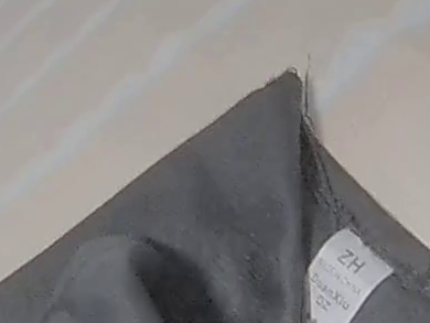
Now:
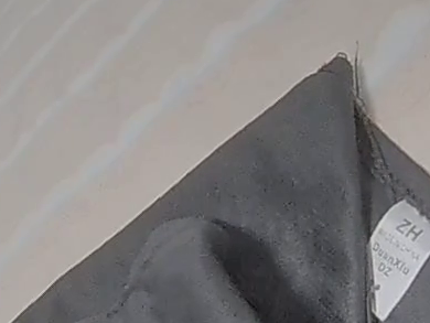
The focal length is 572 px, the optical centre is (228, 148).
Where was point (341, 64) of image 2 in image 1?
[290, 79]
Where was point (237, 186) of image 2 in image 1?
[172, 204]
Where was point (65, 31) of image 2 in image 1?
[17, 32]
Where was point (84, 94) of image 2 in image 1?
[28, 98]
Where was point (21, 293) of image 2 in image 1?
out of view
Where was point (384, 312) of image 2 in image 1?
out of view
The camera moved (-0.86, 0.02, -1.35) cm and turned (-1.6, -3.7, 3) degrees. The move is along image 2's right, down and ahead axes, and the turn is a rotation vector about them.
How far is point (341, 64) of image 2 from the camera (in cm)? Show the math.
Same point in image 1: (290, 79)
Lens distortion: small
With the camera's turn undone = (290, 79) rotated by (1.6, 3.7, -3) degrees = (324, 58)
Disparity in x = 324 − 341 = -17 px
Pixels from centre = 324 − 228 = 96 px
Depth = (focal length × move right − pixels from centre × move ahead) ÷ disparity = (572 × (-0.86) − 96 × (-1.35)) ÷ (-17) = (-491.92 − (-129.6)) ÷ (-17) = -362.32 ÷ (-17) = 21.3 cm
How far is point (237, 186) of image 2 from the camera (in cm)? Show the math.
Same point in image 1: (172, 204)
Lens distortion: small
With the camera's turn undone = (172, 204) rotated by (1.6, 3.7, -3) degrees = (212, 190)
Disparity in x = 212 − 237 = -25 px
Pixels from centre = 212 − 228 = -16 px
Depth = (focal length × move right − pixels from centre × move ahead) ÷ disparity = (572 × (-0.86) − (-16) × (-1.35)) ÷ (-25) = (-491.92 − 21.6) ÷ (-25) = -513.52 ÷ (-25) = 20.5 cm
